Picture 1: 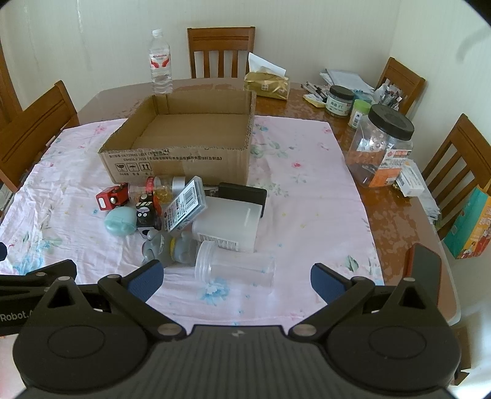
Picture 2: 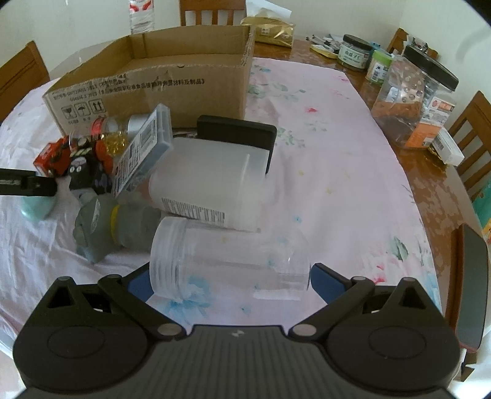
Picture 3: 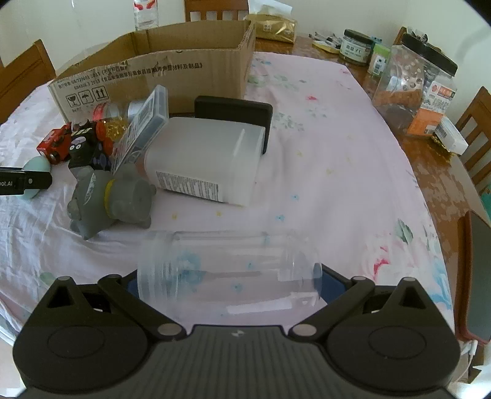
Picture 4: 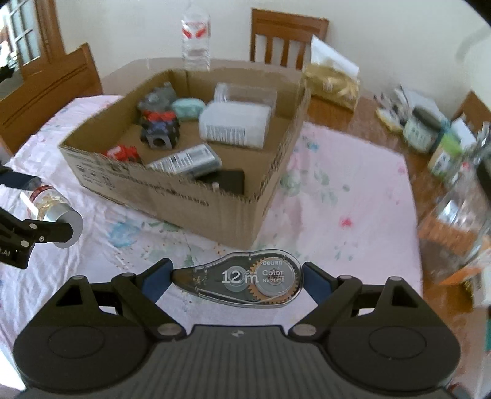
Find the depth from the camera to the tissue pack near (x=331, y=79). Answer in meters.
0.381 metres
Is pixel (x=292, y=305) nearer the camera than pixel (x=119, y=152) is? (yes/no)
Yes
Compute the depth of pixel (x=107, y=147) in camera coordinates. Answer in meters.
0.283 metres
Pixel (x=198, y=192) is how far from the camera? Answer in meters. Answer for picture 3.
0.167 metres
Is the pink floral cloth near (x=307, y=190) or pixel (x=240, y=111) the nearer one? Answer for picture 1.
The pink floral cloth near (x=307, y=190)
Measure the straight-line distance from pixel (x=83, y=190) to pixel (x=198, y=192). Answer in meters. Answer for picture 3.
0.087 metres
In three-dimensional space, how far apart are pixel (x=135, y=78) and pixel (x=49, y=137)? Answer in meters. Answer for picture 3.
0.129 metres
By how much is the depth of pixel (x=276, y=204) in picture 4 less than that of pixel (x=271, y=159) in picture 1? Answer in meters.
0.172 metres
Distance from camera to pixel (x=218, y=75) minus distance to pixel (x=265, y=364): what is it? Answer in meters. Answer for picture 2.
0.135 metres
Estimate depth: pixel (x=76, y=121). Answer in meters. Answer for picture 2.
0.214 metres
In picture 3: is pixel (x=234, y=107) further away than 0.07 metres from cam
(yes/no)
Yes
